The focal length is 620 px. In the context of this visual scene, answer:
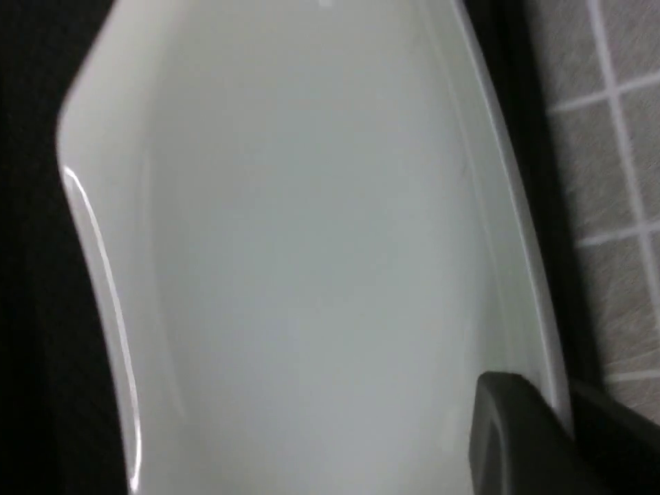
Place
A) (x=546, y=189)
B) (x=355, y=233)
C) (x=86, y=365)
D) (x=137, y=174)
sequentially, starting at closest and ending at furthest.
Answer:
(x=355, y=233) → (x=546, y=189) → (x=137, y=174) → (x=86, y=365)

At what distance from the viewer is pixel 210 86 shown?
0.22m

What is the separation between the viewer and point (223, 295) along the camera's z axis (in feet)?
0.74

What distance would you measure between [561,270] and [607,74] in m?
0.07

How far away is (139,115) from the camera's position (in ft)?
0.82

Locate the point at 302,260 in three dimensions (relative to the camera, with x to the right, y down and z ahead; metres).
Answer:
(-0.009, 0.004, 0.202)

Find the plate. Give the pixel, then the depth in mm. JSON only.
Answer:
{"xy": [306, 240], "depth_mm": 201}

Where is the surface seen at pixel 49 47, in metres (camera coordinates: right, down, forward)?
(-0.142, -0.101, 0.310)

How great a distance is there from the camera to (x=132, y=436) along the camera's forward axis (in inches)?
11.26

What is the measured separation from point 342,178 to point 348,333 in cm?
4.8

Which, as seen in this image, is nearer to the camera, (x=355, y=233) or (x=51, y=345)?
(x=355, y=233)

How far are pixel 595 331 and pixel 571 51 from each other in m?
0.10

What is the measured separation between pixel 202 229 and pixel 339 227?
6.5cm

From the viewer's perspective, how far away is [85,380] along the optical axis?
307mm

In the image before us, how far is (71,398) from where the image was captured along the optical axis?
1.019 feet

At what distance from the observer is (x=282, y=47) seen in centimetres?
19.8

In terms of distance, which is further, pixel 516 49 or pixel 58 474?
pixel 58 474

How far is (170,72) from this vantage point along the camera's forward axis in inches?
9.23
